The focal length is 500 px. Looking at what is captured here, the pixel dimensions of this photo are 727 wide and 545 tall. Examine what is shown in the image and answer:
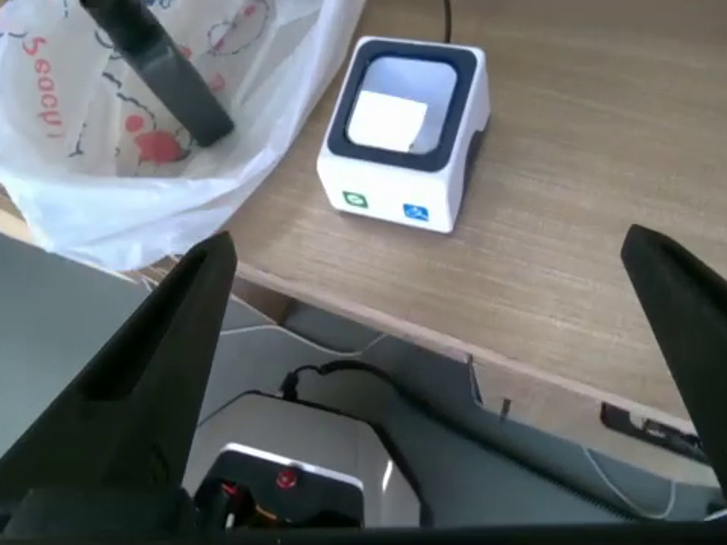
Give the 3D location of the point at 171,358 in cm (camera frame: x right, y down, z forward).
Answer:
(-3.4, 1.5, 8.9)

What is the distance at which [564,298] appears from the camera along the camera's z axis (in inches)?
12.88

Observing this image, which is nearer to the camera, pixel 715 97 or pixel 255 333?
pixel 715 97

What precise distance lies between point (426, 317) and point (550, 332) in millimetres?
83

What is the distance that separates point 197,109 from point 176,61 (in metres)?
0.046

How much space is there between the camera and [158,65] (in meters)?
0.364

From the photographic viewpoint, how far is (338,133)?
1.111 ft

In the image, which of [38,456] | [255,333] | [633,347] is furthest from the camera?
[255,333]

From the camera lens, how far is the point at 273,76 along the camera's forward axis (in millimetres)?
434

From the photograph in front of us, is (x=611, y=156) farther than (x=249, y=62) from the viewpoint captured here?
No

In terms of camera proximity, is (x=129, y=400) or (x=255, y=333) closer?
(x=129, y=400)

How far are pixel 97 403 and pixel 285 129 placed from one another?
0.343m

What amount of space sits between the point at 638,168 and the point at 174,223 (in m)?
0.348

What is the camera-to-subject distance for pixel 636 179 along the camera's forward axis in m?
0.346

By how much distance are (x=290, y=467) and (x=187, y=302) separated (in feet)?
2.610

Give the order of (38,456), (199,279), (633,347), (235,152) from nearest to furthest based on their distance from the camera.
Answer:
(38,456) < (199,279) < (633,347) < (235,152)

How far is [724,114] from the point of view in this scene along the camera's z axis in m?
0.354

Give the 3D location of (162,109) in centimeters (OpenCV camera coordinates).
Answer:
(-18.7, -15.2, 47.0)

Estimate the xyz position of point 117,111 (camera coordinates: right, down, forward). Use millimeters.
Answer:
(-219, -144, 452)

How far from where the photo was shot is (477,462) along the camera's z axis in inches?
37.10

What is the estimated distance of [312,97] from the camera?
41.9cm

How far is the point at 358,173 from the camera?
330mm
